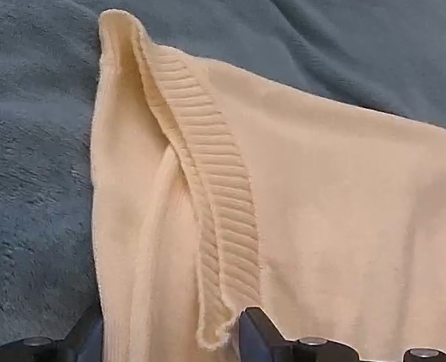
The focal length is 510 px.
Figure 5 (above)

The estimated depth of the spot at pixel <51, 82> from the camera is 18.8 cm.
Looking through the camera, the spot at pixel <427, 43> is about 39.7 cm away.
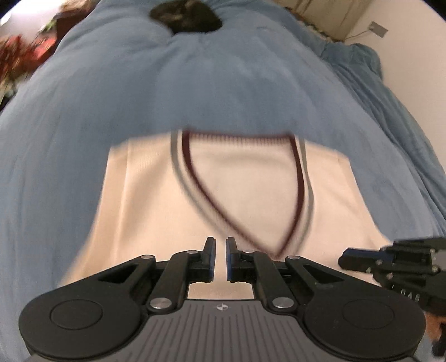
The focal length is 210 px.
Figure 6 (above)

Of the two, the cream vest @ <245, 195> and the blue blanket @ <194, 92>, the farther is the blue blanket.
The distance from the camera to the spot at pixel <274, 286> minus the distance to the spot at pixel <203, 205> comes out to -15.5 cm.
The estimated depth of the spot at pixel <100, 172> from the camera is 20.6 cm.
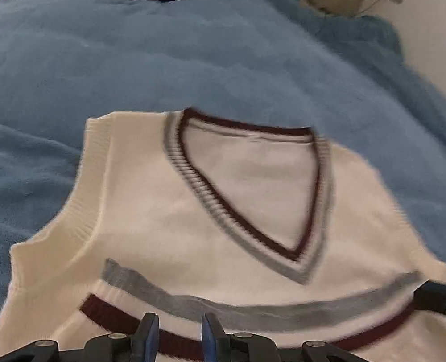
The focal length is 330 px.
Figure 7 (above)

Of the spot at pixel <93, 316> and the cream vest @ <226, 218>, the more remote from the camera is the cream vest @ <226, 218>.
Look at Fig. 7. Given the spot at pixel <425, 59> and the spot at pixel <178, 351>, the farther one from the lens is the spot at pixel <425, 59>.
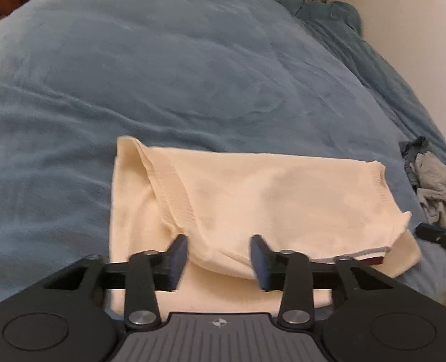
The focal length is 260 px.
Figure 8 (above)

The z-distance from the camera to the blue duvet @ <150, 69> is 37.5 cm.
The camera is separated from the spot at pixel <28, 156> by 20.1 cm.
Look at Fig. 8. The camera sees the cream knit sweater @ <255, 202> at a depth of 24.9 cm.
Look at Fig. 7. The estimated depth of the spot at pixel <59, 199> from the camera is 22.6 cm.
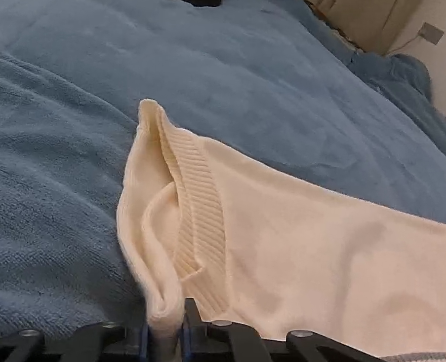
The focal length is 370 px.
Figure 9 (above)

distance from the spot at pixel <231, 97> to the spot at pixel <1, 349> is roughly 37.8 cm
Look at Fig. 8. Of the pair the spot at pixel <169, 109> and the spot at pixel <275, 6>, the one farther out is the spot at pixel <275, 6>.
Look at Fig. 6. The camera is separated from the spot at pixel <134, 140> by 24.4 cm.
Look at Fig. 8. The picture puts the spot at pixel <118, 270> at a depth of 8.6 cm.
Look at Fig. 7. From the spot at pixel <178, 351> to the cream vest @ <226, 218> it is 13.6 cm.
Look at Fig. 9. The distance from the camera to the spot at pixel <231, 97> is 41.8 cm.
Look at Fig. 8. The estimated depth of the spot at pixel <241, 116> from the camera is 39.0 cm.
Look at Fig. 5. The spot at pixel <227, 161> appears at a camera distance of 19.4 cm.
